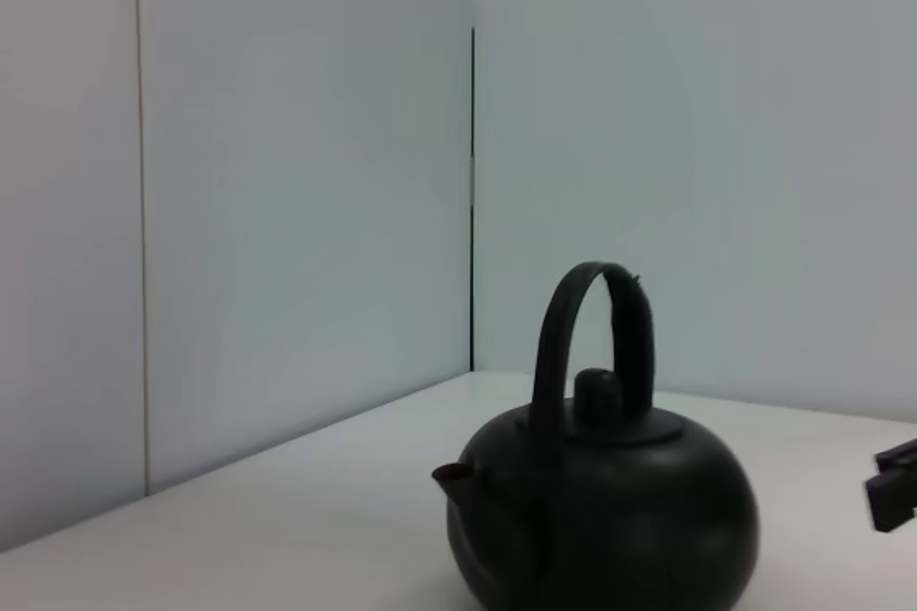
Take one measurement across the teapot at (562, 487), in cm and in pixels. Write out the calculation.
True size ≈ 11.7 cm
Opposite edges: (453, 548), (687, 419)
Apparent size = √((687 − 453)² + (548 − 419)²) = 267 px
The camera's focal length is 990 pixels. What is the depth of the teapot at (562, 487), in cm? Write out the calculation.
Depth = focal length × true size / apparent size = 990 × 11.7 / 267 = 43.4 cm
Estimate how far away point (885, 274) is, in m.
0.777
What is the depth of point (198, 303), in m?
0.665
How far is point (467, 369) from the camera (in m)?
0.963
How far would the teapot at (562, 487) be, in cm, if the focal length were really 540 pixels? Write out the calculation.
Depth = focal length × true size / apparent size = 540 × 11.7 / 267 = 23.7 cm
